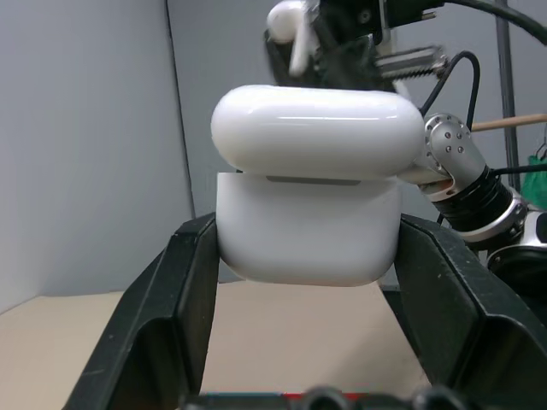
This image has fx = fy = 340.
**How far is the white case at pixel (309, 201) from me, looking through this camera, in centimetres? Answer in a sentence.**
Along the camera's viewing axis, the white case at pixel (309, 201) is 8.8 cm out.

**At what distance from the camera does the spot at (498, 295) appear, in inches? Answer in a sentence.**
The distance from the camera to the spot at (498, 295) is 2.4 in.

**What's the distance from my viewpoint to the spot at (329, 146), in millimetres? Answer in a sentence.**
The distance from the camera to the spot at (329, 146) is 75 mm.

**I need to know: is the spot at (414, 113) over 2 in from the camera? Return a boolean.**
true

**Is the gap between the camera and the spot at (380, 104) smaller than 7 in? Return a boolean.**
true

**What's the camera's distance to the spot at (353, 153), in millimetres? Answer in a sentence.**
Measured from the camera, the spot at (353, 153) is 76 mm away.

